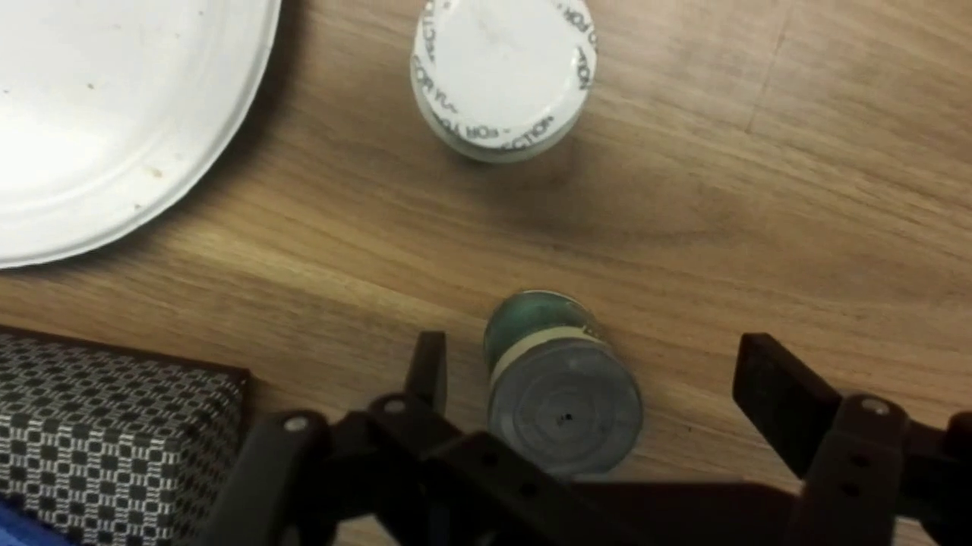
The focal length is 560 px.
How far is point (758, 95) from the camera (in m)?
0.201
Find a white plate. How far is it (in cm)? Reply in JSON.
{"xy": [133, 73], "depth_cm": 19.4}
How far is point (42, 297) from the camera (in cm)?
21.4
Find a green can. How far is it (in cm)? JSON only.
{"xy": [565, 395], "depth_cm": 15.8}
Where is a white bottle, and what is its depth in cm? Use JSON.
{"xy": [504, 55], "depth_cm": 11.9}
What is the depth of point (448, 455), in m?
0.092
